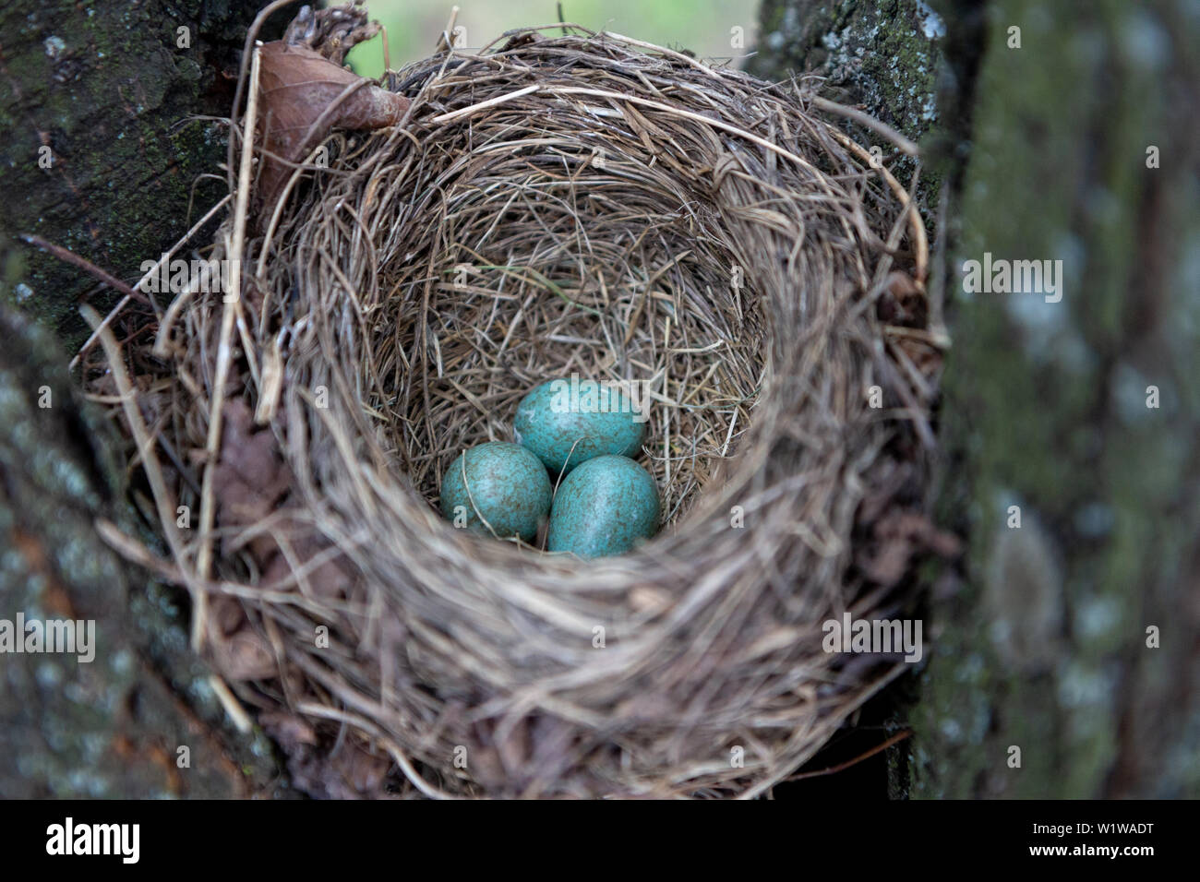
[request] 54 mm of clearance, enough for the brown dried leaf @ column 311, row 110? Return a boolean.
[reply] true
[request] How long is the blue speckled egg @ column 577, row 423 at its longest point? Give it in millimeters.
[reply] around 32 mm
[request] Planning a pinch grasp on the blue speckled egg @ column 577, row 423: how wide is it? Give it in millimeters.
[reply] around 22 mm
[request] How much distance separates the camera from the blue speckled egg @ column 577, row 423? Give it in millimeters.
[reply] around 251 mm
[request] For this image, determine the depth of the brown dried leaf @ column 311, row 110. Give it in millimeters.
[reply] around 214 mm
